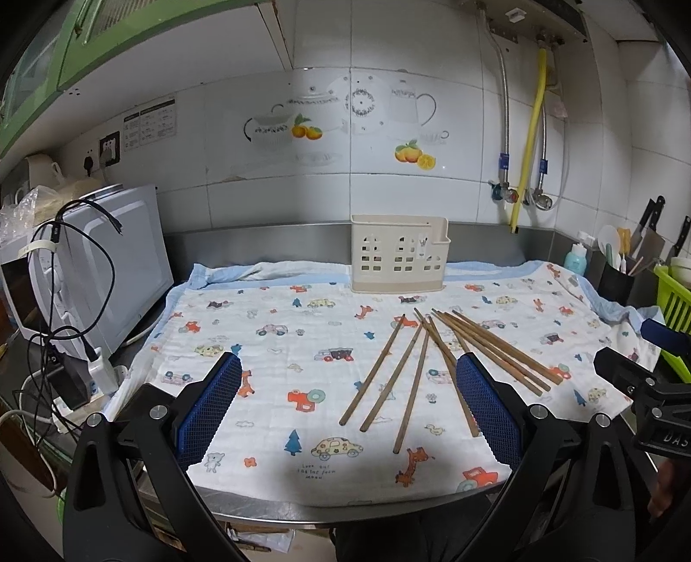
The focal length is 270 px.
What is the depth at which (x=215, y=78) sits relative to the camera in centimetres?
39.9

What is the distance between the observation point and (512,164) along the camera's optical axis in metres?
0.562

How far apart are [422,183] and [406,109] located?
182mm

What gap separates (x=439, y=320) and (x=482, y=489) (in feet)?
0.978

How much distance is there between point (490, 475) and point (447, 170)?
0.605 metres

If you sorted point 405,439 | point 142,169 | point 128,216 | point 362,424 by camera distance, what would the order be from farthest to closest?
point 142,169, point 128,216, point 362,424, point 405,439

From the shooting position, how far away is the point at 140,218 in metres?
0.391

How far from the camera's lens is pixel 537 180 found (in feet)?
1.871

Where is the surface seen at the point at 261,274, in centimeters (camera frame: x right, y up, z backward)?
(-19.5, 1.3, -57.1)

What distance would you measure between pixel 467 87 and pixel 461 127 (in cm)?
11.3

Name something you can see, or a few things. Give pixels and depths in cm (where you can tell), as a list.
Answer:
- cartoon-print cloth (276, 341): 39.0 cm
- white microwave (99, 276)
- empty cream slotted utensil holder (399, 259): 49.7 cm

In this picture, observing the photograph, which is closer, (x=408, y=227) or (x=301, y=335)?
(x=301, y=335)

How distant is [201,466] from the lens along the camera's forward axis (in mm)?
192

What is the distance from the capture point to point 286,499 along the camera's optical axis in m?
0.177

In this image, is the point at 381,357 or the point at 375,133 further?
the point at 375,133

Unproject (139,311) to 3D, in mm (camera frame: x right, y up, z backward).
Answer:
(-407, -61, -397)

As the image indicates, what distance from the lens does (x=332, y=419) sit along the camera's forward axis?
0.268 meters

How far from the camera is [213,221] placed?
0.564 metres
